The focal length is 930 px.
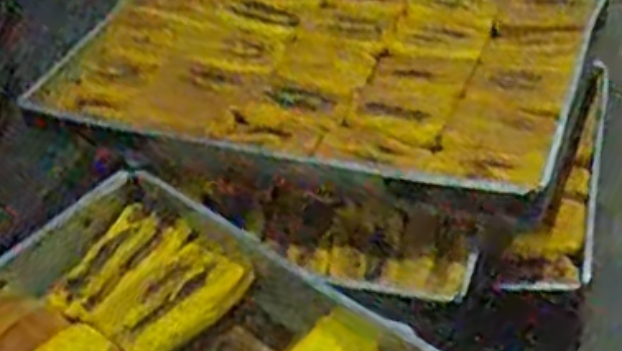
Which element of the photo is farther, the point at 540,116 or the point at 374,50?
the point at 374,50

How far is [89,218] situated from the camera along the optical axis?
2.553 feet

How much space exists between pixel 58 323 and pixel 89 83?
0.406 metres

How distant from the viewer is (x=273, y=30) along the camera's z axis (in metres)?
1.137

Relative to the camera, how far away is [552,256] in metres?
0.912

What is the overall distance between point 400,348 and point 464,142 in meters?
0.320

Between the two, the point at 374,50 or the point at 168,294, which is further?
the point at 374,50

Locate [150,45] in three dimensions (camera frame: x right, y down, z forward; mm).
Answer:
(-190, -155, 1118)

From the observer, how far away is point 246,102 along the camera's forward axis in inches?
40.31

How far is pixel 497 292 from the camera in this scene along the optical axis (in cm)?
88.8

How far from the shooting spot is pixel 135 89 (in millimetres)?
1075

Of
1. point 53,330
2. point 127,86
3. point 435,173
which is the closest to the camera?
point 53,330

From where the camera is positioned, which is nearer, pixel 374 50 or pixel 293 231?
pixel 293 231

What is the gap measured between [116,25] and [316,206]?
1.308ft

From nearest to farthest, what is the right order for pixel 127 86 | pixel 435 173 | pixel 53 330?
pixel 53 330, pixel 435 173, pixel 127 86

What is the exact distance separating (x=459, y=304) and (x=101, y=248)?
332 mm

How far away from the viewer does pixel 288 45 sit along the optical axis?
3.635 feet

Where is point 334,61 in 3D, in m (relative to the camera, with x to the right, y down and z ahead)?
(0.028, -0.131, 1.073)

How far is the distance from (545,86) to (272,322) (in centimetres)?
42.5

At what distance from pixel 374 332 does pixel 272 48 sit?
0.516 meters

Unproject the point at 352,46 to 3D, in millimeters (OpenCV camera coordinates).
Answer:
(50, -152, 1095)

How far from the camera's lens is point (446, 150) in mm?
915

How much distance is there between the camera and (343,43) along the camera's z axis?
1.103 m
